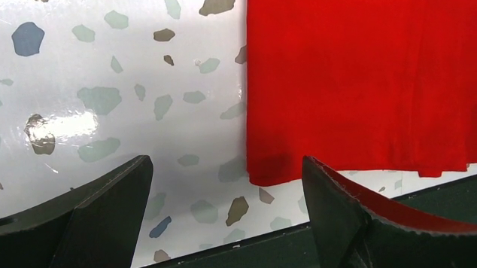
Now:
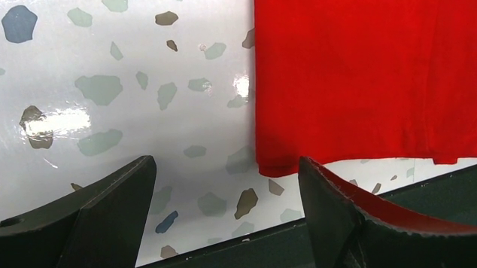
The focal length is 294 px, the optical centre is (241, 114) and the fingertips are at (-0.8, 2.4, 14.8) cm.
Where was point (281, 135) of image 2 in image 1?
[271, 146]
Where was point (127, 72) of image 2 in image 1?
[126, 84]
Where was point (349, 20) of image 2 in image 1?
[337, 37]
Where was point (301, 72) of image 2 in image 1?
[291, 86]
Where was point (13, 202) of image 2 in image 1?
[14, 205]
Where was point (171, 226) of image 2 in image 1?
[165, 231]
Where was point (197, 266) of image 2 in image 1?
out of view
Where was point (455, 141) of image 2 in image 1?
[439, 155]
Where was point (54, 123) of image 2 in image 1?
[56, 131]
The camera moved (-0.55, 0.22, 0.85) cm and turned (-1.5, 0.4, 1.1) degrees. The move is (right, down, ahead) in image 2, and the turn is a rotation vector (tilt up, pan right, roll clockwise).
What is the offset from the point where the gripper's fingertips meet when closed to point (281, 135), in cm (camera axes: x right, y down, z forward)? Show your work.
In image 1: (271, 146)
Lens distortion: small
With the camera's turn undone = (271, 146) rotated by (1.5, -0.4, -1.1) degrees = (269, 138)
Shift in x = 269 - 281 = -12 px
Pixels from centre = 269 - 241 = 28 px
Depth = (focal length × move right - pixels from centre × move ahead) / shift = (294 × (-0.55) - 28 × 0.85) / (-12) = (-161.7 - 23.8) / (-12) = -185.5 / (-12) = 15.5 cm
Right of the camera = (x - centre x) × depth / focal length = (281 - 241) × 15.5 / 294 = 2.1 cm
Down from the camera = (y - centre y) × depth / focal length = (135 - 114) × 15.5 / 294 = 1.1 cm
Offset = (right, down, depth) - fingertips = (2.1, 1.1, 15.5) - (-0.8, 2.4, 14.8) = (2.9, -1.3, 0.7) cm
Is that point where the fingertips would close? maybe
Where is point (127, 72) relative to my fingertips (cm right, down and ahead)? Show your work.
In image 1: (126, 84)
Lens distortion: small
With the camera's turn undone = (126, 84) rotated by (1.5, -0.4, -1.1) degrees = (123, 78)
Shift in y = 78 - 72 = 6 px, too small to triangulate
Estimated depth ≈ 13.7 cm
Right of the camera = (x - centre x) × depth / focal length = (127 - 241) × 13.7 / 294 = -5.3 cm
Down from the camera = (y - centre y) × depth / focal length = (72 - 114) × 13.7 / 294 = -2.0 cm
Offset = (right, down, depth) - fingertips = (-5.3, -2.0, 13.7) - (-0.8, 2.4, 14.8) = (-4.5, -4.4, -1.1) cm
Is that point where the fingertips would close? no
